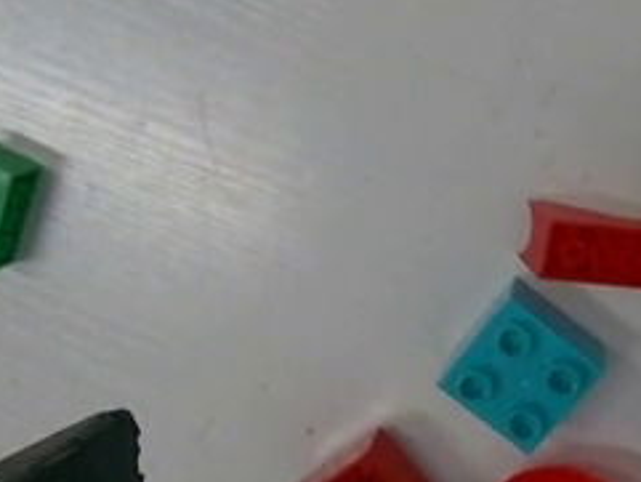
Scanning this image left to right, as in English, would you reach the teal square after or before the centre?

after

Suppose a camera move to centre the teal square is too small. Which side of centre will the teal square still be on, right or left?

right

